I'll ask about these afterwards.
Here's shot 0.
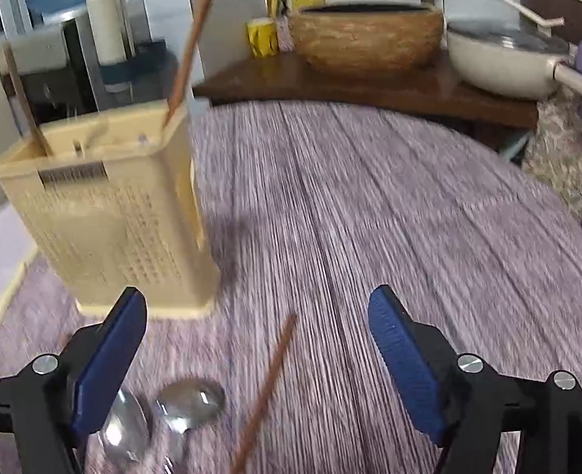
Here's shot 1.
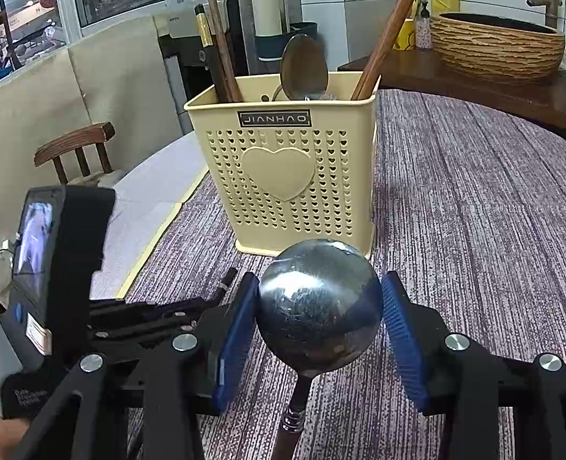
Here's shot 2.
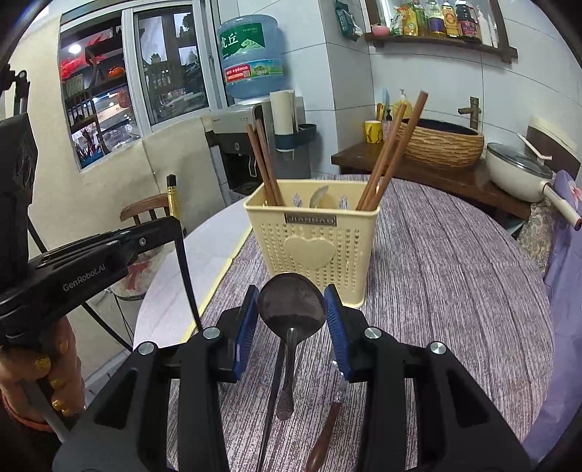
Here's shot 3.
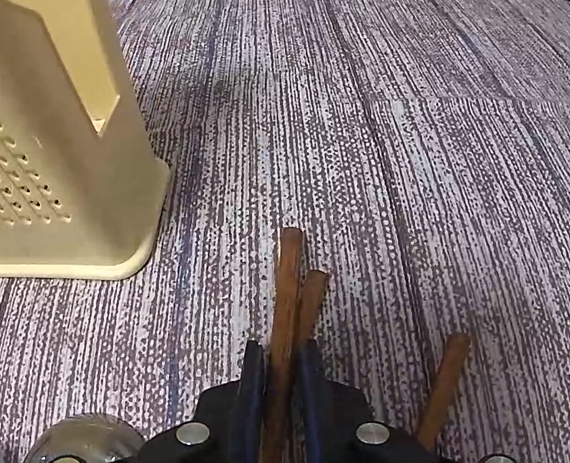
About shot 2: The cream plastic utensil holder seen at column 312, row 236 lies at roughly 23 centimetres from the camera.
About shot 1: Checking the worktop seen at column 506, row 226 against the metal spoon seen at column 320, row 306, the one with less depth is the metal spoon.
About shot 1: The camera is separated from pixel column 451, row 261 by 27 centimetres.
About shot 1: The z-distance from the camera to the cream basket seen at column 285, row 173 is 24 centimetres.
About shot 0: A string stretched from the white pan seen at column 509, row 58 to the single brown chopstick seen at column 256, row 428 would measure 66 centimetres.
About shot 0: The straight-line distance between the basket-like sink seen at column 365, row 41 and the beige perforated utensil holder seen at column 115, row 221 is 62 centimetres.
